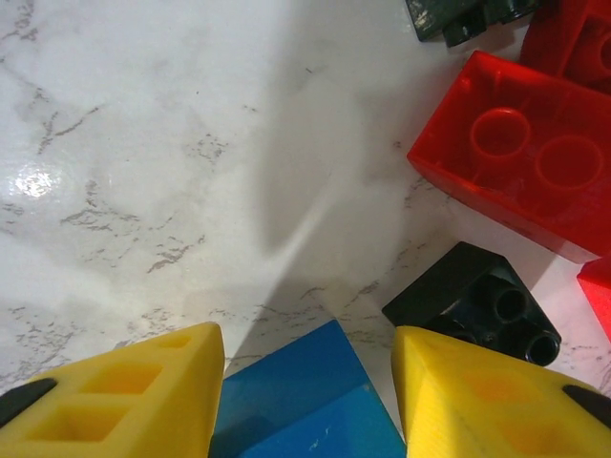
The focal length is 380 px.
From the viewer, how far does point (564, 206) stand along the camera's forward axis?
0.083 meters

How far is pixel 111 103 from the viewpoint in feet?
0.293

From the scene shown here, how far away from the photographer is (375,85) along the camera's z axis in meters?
0.098

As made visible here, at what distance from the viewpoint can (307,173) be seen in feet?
0.326

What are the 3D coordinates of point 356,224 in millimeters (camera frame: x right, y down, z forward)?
(14, -1, 104)

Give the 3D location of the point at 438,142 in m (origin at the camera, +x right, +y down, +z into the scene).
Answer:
(0.033, -0.021, 0.093)

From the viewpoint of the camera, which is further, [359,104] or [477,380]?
[359,104]

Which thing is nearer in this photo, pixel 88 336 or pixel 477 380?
pixel 477 380

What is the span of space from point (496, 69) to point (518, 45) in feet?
0.066

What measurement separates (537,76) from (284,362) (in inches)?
3.71

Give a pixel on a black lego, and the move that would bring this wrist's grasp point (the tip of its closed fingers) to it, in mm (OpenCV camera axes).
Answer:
(473, 301), offset (40, -12, -4)

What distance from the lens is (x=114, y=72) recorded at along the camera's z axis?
88 millimetres

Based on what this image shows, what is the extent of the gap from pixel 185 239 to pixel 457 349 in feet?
0.228

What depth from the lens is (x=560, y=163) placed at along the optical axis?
8.4cm

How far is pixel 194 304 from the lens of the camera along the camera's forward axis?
3.97 inches

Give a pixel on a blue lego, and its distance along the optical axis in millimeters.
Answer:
(295, 410), 83 millimeters

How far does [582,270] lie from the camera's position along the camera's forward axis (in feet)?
0.375

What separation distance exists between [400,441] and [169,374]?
0.051 m
